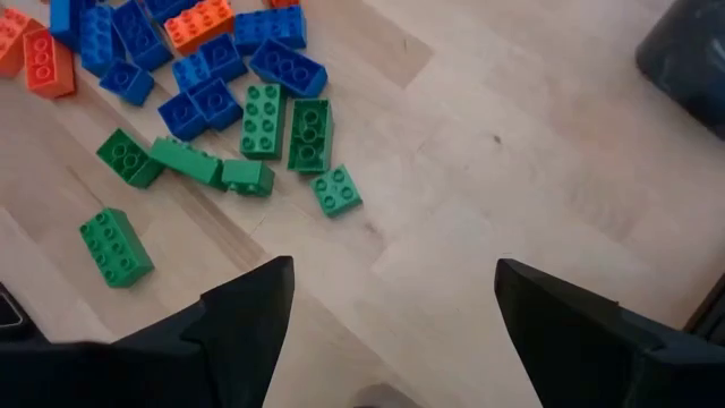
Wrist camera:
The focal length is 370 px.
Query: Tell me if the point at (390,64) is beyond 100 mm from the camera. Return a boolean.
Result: true
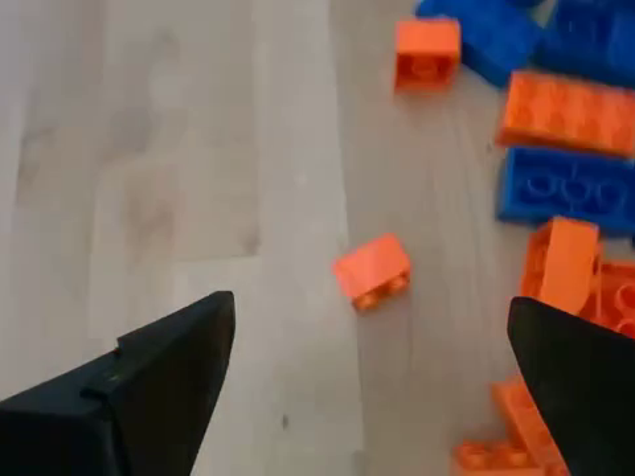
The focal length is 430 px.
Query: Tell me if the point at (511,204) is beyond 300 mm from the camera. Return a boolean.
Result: false
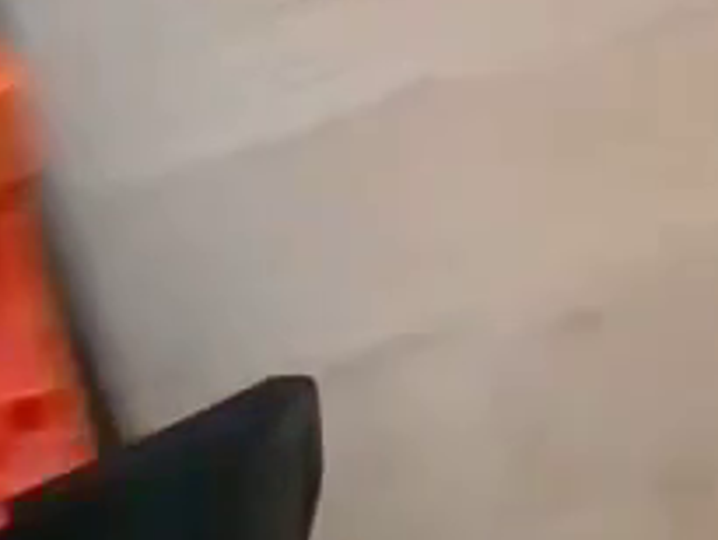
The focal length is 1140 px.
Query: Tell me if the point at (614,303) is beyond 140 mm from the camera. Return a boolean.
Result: true
